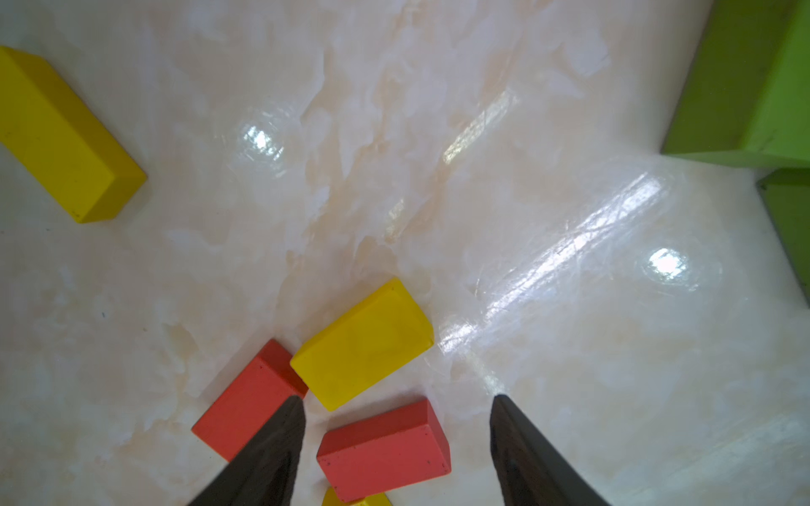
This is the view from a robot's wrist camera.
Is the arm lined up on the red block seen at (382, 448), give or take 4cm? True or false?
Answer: False
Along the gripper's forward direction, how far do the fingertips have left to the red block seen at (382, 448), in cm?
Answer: Close to 2.0cm.
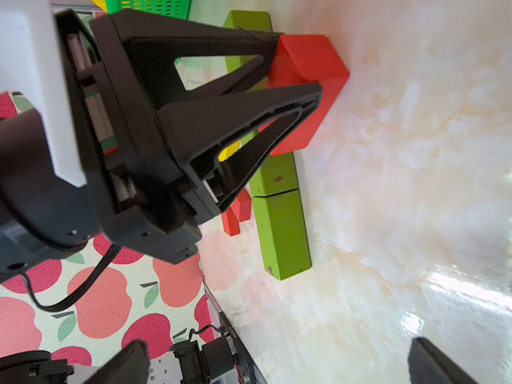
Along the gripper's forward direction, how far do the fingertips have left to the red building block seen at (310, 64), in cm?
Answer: Close to 8.7cm.
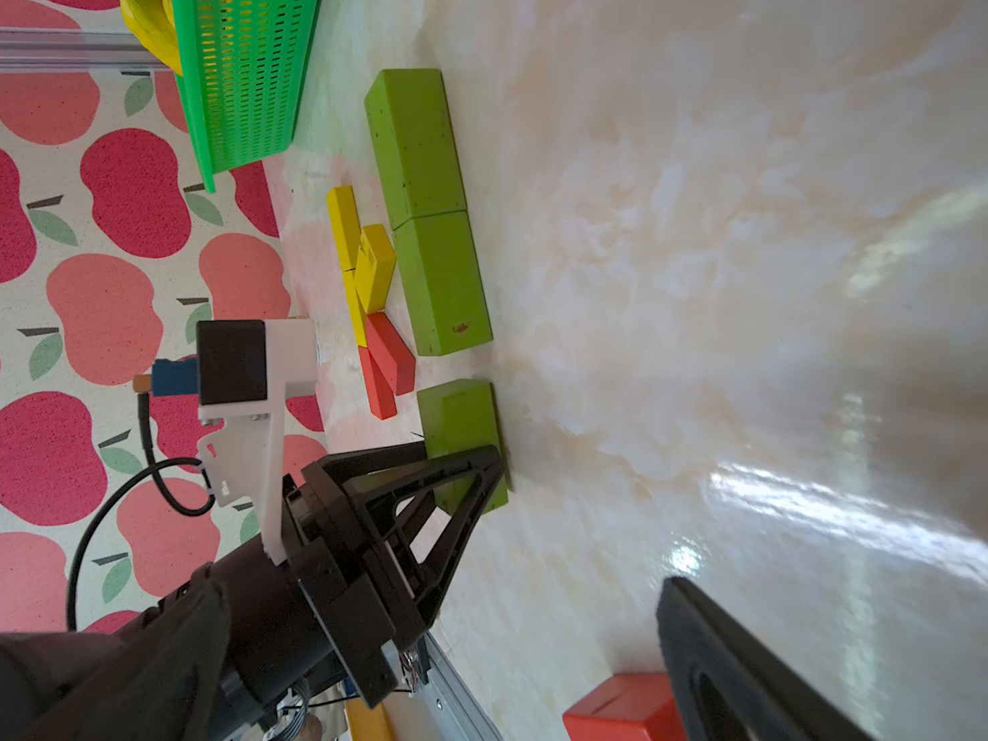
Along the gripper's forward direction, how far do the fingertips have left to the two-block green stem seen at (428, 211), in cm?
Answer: Close to 15.0cm.
